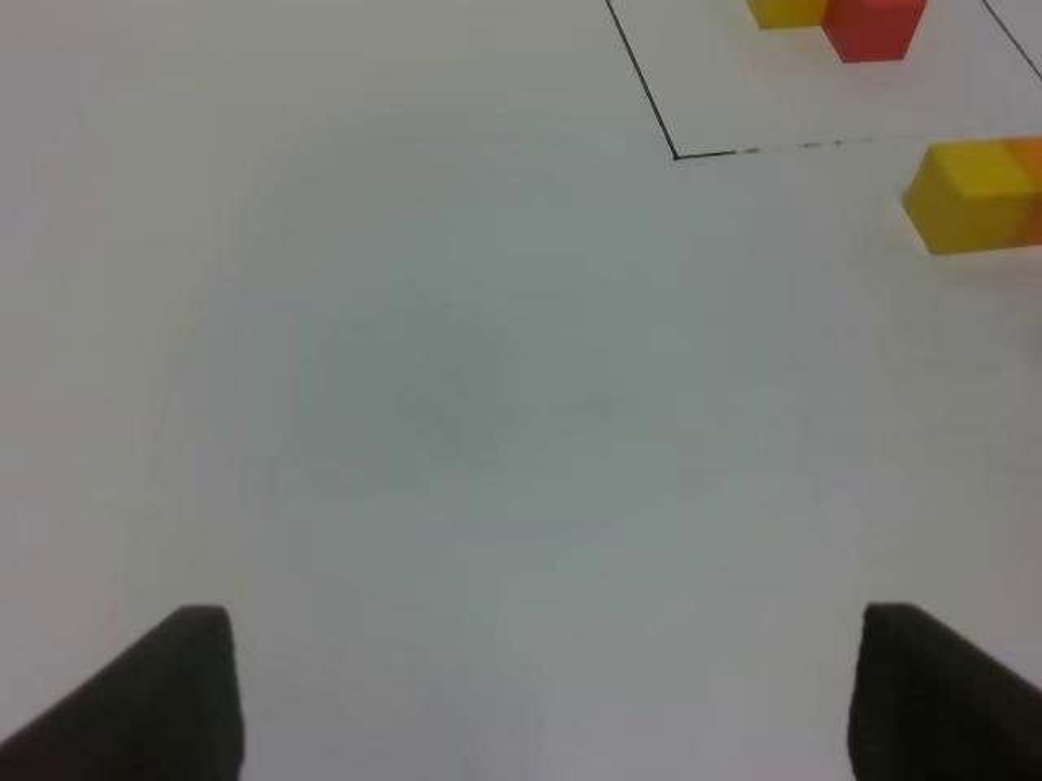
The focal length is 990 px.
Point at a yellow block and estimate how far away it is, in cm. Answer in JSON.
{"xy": [971, 199], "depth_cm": 47.9}
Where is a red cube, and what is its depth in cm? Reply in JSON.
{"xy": [870, 31], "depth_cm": 59.2}
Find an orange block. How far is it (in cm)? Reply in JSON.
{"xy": [1026, 150], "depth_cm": 49.6}
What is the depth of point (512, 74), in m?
0.586
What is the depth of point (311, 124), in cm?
55.1
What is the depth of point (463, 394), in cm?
44.3
